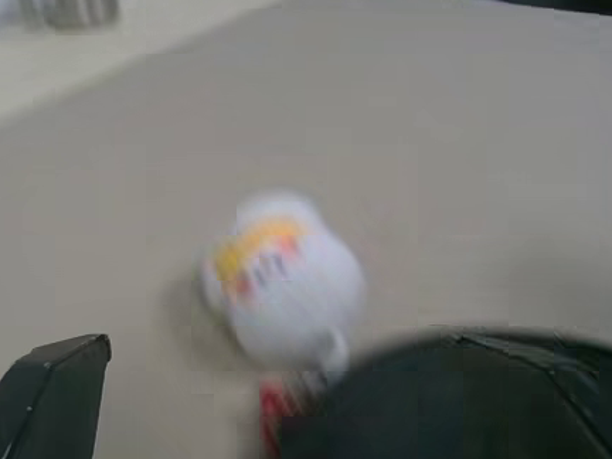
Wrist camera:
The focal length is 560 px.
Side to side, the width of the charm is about 2.3 inches.
